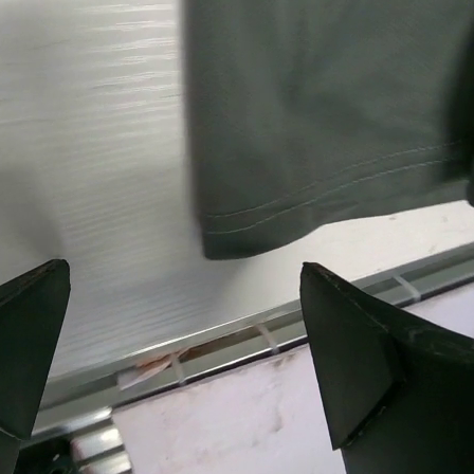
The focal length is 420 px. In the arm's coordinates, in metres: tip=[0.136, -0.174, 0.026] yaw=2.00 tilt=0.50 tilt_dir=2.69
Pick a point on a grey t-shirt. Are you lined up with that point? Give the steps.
Grey t-shirt: pixel (354, 92)
Going straight down, the gripper lands at: (166, 244)
Gap right in the picture ~ 0.073 m
Gap up in the picture ~ 0.052 m
Picture right, in the arm's axes = (cos(yaw), sin(yaw)) = (cos(2.00), sin(2.00)) = (-0.416, 0.909)
Picture up, in the arm's axes = (-sin(yaw), cos(yaw)) = (-0.909, -0.416)
Move = gap right * picture right + gap up * picture up = 0.073 * (-0.416, 0.909) + 0.052 * (-0.909, -0.416) = (-0.078, 0.045) m
Target = tip + move = (0.136, -0.174) + (-0.078, 0.045) = (0.058, -0.129) m
Distance to move = sqrt((-0.078)**2 + 0.045**2) = 0.090 m
Lined up (within 0.02 m)? 0.090 >= 0.02, so no
